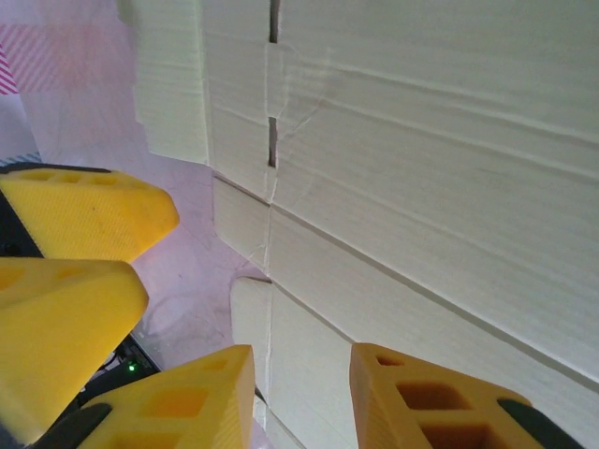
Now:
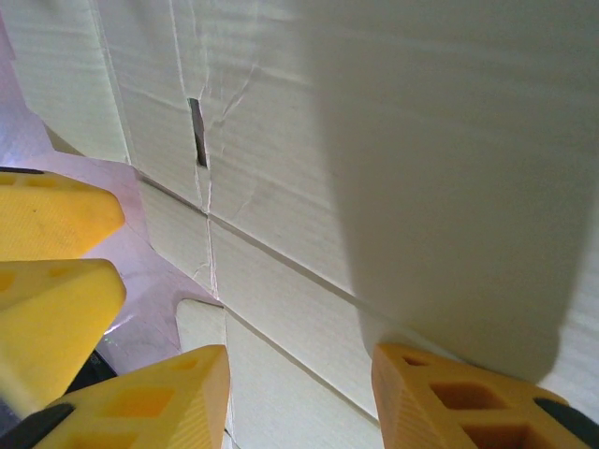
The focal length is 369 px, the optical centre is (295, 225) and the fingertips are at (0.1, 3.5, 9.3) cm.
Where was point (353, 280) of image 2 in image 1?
[380, 250]
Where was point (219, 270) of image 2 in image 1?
[272, 250]
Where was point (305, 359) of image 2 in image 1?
[339, 321]
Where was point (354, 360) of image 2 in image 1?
[376, 317]
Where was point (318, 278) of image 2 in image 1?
[354, 250]
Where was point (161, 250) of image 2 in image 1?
[224, 236]
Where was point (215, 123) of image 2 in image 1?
[287, 135]
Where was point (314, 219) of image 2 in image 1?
[356, 205]
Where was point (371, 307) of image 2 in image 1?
[393, 271]
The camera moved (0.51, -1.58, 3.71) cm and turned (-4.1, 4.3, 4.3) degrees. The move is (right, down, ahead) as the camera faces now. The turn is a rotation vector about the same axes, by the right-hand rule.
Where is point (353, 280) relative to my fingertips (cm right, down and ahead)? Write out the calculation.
Same point in image 1: (380, 250)
Lens distortion: small
Corrected for the turn = (380, 250) rotated by (4.1, -4.3, -4.3) degrees = (352, 218)
Parallax in y = 218 - 280 = -62 px
Pixels from centre = 218 - 225 = -7 px
Depth = (focal length * move down - pixels from centre * move ahead) / parallax = (369 * (-1.58) - (-7) * 3.71) / (-62) = (-583.02 - (-25.97)) / (-62) = -557.05 / (-62) = 9.0 cm
Right of the camera = (x - centre x) * depth / focal length = (353 - 295) * 9.0 / 369 = 1.4 cm
Down from the camera = (y - centre y) * depth / focal length = (280 - 225) * 9.0 / 369 = 1.3 cm
Offset = (right, down, depth) - fingertips = (1.4, 1.3, 9.0) - (0.1, 3.5, 9.3) = (1.3, -2.2, -0.3) cm
Would closing now pinch that exact spot? no
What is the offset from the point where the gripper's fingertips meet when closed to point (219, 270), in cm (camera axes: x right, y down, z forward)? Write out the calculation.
Same point in image 1: (272, 250)
Lens distortion: small
Corrected for the turn = (272, 250) rotated by (4.1, -4.3, -4.3) degrees = (245, 226)
Parallax in y = 226 - 270 = -44 px
Pixels from centre = 226 - 225 = 1 px
Depth = (focal length * move down - pixels from centre * move ahead) / parallax = (369 * (-1.58) - 1 * 3.71) / (-44) = (-583.02 - 3.71) / (-44) = -586.73 / (-44) = 13.3 cm
Right of the camera = (x - centre x) * depth / focal length = (219 - 295) * 13.3 / 369 = -2.7 cm
Down from the camera = (y - centre y) * depth / focal length = (270 - 225) * 13.3 / 369 = 1.6 cm
Offset = (right, down, depth) - fingertips = (-2.7, 1.6, 13.3) - (0.1, 3.5, 9.3) = (-2.8, -1.9, 4.0) cm
Would closing now pinch that exact spot? no
